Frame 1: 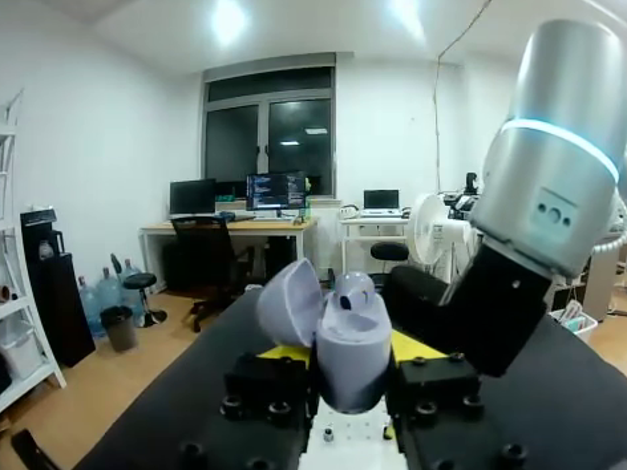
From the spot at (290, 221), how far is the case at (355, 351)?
226 cm
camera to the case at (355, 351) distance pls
8 cm
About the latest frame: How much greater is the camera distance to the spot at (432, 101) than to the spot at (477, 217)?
239 cm
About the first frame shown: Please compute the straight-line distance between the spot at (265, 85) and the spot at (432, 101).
191 cm
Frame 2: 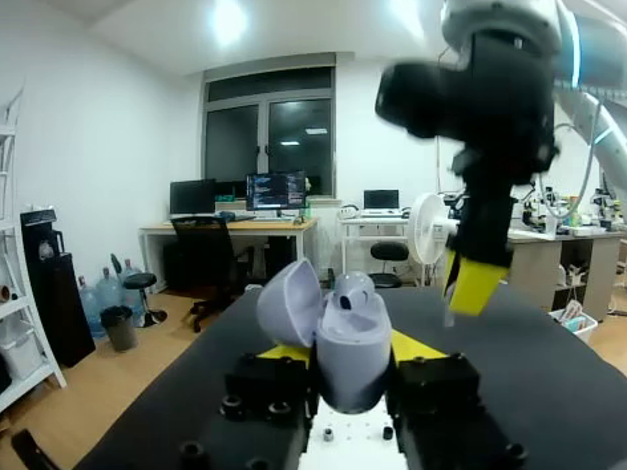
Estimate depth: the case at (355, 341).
8 cm
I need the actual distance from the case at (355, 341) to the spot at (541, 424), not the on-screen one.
30 cm
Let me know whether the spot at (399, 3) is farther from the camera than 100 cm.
Yes
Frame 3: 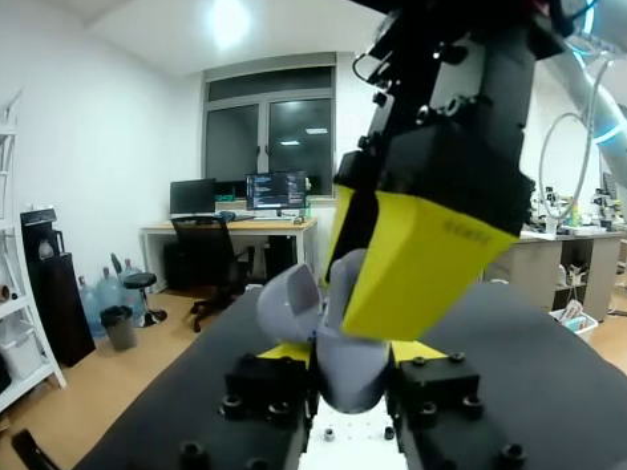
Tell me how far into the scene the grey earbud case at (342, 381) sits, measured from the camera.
8 cm
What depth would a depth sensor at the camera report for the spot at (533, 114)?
214 cm
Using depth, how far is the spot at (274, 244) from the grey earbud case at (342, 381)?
224 cm
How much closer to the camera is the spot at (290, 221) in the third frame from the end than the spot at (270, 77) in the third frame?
57 cm
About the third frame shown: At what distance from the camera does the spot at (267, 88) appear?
293 cm
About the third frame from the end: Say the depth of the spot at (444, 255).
120 cm
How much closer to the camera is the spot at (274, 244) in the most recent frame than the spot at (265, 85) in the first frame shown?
63 cm
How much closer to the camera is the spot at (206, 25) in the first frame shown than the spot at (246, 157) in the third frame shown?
125 cm
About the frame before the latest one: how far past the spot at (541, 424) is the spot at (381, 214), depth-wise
221 cm
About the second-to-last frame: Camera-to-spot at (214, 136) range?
314 cm
